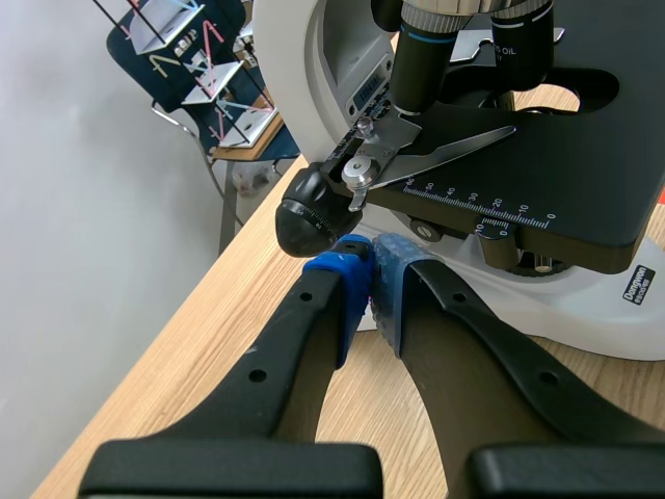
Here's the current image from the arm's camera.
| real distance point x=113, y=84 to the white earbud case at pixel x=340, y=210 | Not in view |
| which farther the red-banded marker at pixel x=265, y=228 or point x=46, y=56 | Not in this picture |
| black round knob pixel | x=307, y=213 |
